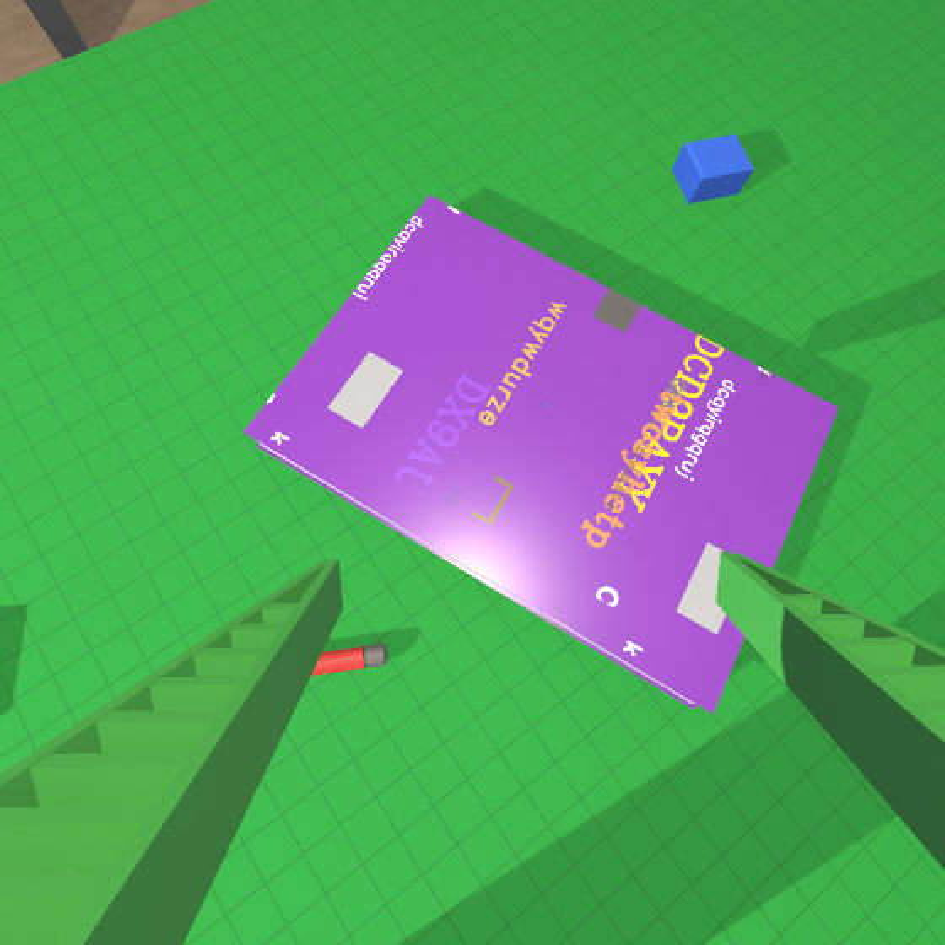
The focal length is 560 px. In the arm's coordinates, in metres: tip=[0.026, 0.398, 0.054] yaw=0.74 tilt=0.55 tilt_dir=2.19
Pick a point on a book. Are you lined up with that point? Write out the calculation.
Book: at (552, 442)
Spot straight below the gripper: (489, 612)
Offset right in the picture ~ 0.027 m
Offset up in the picture ~ 0.068 m
Picture right, in the arm's axes = (cos(yaw), sin(yaw)) = (cos(0.74), sin(0.74)) = (0.738, 0.674)
Picture up, in the arm's axes = (-sin(yaw), cos(yaw)) = (-0.674, 0.738)
Move = offset right * picture right + offset up * picture up = 0.027 * (0.738, 0.674) + 0.068 * (-0.674, 0.738) = (-0.026, 0.068) m
Goal = tip + move = (0.026, 0.398) + (-0.026, 0.068) = (0.000, 0.466) m
Length of the move = sqrt((-0.026)**2 + 0.068**2) = 0.073 m
Lined up (within 0.02 m)? 0.073 >= 0.02, so no
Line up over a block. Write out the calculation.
Block: at (712, 169)
Spot straight below the gripper: (489, 612)
Offset right in the picture ~ 0.118 m
Offset up in the picture ~ 0.215 m
Picture right, in the arm's axes = (cos(yaw), sin(yaw)) = (cos(0.74), sin(0.74)) = (0.738, 0.674)
Picture up, in the arm's axes = (-sin(yaw), cos(yaw)) = (-0.674, 0.738)
Move = offset right * picture right + offset up * picture up = 0.118 * (0.738, 0.674) + 0.215 * (-0.674, 0.738) = (-0.058, 0.238) m
Goal = tip + move = (0.026, 0.398) + (-0.058, 0.238) = (-0.032, 0.636) m
Length of the move = sqrt((-0.058)**2 + 0.238**2) = 0.245 m
Lined up already (within 0.02 m)? 0.245 >= 0.02, so no
